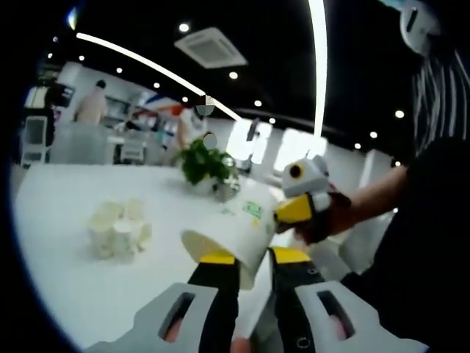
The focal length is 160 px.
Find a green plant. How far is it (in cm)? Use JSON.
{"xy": [203, 163], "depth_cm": 78.3}
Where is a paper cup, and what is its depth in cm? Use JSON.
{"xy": [240, 227], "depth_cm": 10.6}
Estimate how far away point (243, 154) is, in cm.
562.1
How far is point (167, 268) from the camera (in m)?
0.283
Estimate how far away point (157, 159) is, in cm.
236.6
